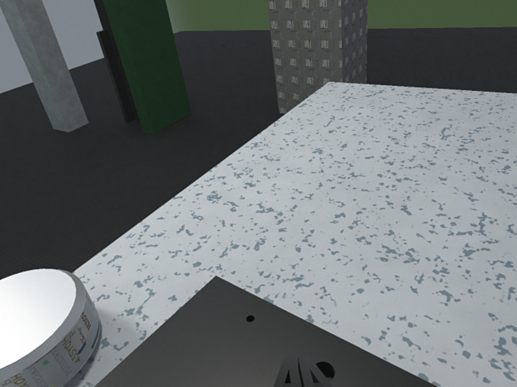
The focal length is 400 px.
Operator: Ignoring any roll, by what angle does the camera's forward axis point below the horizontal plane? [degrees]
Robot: approx. 32°
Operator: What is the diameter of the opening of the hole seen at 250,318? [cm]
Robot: approx. 0.5 centimeters
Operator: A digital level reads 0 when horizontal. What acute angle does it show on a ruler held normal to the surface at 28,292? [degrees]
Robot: approx. 90°
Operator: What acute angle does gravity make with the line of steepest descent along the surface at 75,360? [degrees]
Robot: approx. 0°
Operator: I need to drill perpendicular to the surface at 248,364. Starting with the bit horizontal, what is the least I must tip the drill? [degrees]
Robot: approx. 90°
